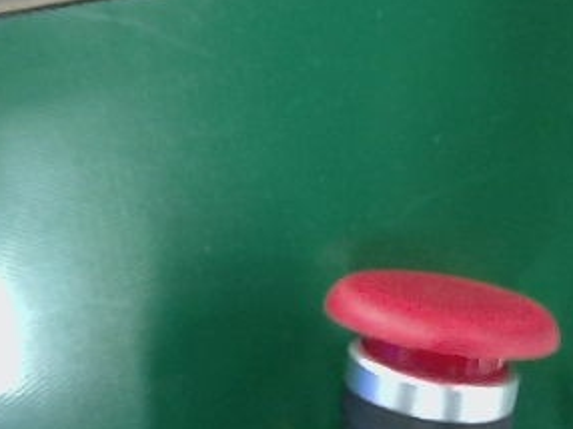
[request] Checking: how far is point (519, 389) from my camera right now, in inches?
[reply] Looks like 6.9 in.
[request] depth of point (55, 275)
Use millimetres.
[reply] I'd say 171 mm.
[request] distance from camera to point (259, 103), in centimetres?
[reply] Its depth is about 16.8 cm.
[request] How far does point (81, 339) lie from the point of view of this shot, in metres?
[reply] About 0.172 m from the camera.
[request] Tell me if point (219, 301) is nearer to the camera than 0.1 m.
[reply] No
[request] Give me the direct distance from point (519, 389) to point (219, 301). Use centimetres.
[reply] Roughly 5.9 cm.
